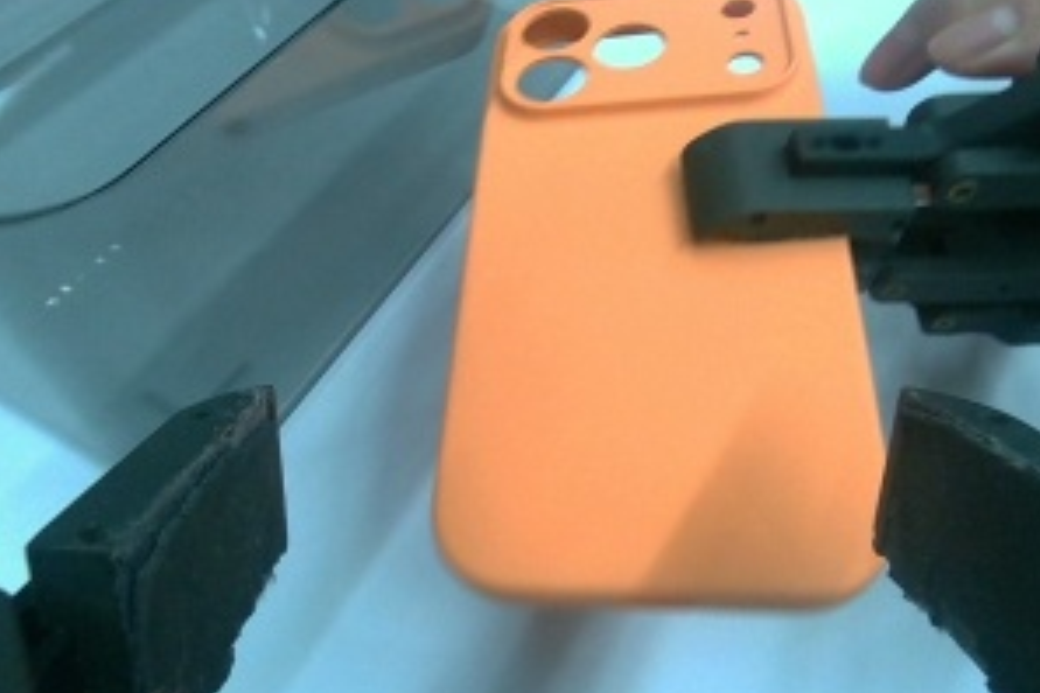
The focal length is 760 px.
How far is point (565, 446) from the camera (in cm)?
12.7
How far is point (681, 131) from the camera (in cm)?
15.6
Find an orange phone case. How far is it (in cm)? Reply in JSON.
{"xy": [660, 460], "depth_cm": 12.5}
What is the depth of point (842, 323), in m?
0.135
